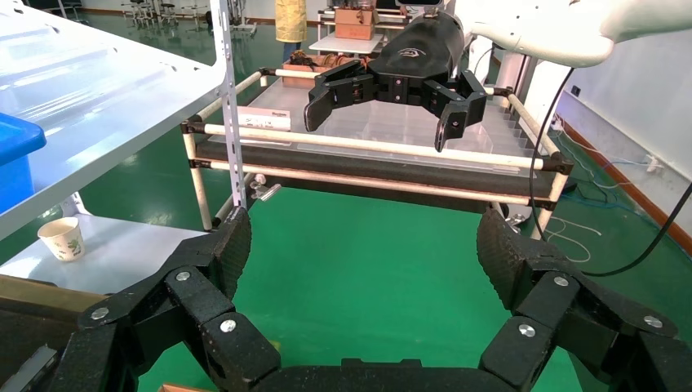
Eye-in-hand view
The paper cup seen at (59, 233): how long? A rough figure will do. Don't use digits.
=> Ten centimetres.
